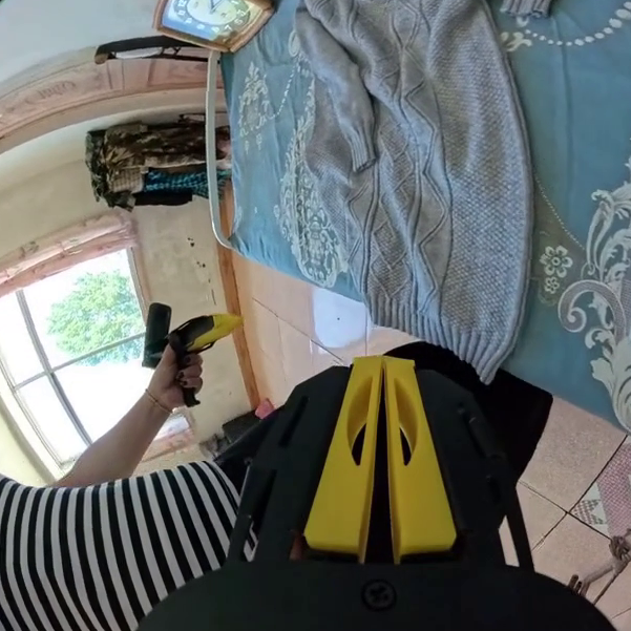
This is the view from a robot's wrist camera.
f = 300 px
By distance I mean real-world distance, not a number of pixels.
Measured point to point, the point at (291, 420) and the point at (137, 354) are 354.8 centimeters apart.
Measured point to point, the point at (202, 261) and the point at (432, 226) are 283.7 centimeters apart.
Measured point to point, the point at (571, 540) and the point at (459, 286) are 124.0 centimeters apart.
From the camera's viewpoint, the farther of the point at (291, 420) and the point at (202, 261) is the point at (202, 261).
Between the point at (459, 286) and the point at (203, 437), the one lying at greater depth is the point at (203, 437).
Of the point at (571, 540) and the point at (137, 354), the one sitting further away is the point at (137, 354).
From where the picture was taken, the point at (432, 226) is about 40.1 centimeters away.
